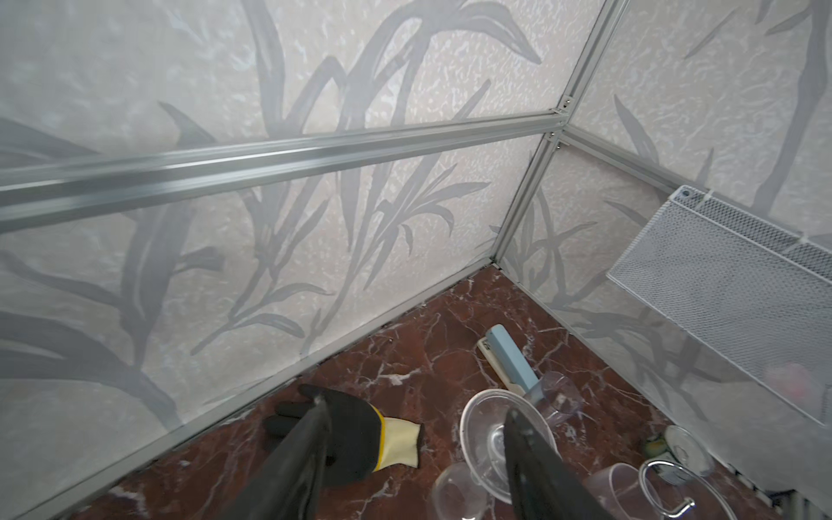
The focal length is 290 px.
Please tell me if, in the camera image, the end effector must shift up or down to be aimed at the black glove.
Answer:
down
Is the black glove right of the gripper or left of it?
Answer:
left
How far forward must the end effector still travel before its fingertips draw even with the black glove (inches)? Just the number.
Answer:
8.9
